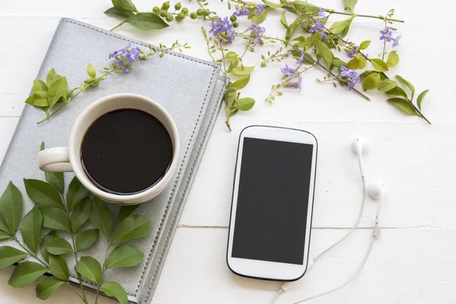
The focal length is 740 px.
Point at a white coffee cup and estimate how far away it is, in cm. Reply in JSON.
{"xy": [82, 127], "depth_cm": 56.7}
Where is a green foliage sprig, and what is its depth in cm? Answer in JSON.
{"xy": [60, 83], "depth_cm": 62.7}
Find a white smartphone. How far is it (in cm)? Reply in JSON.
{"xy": [272, 203], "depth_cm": 65.7}
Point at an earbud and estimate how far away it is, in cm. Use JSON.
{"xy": [378, 196], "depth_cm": 66.0}
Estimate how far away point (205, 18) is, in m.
0.684
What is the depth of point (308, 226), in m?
0.651
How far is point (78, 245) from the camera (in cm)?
60.4
